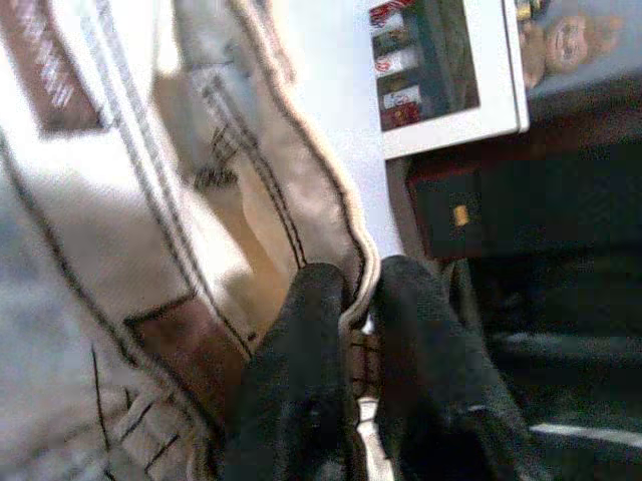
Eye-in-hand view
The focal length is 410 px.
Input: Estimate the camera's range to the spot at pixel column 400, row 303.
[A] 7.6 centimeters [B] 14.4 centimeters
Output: [A] 7.6 centimeters
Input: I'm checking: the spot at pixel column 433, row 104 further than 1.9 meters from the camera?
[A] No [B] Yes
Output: [A] No
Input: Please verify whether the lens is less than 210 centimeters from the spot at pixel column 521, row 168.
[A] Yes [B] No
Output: [A] Yes
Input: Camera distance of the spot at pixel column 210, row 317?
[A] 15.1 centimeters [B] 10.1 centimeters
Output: [B] 10.1 centimeters
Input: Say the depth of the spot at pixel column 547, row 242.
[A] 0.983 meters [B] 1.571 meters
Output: [A] 0.983 meters
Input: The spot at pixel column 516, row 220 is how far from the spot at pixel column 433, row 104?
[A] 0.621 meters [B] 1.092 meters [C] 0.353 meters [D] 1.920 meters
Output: [C] 0.353 meters
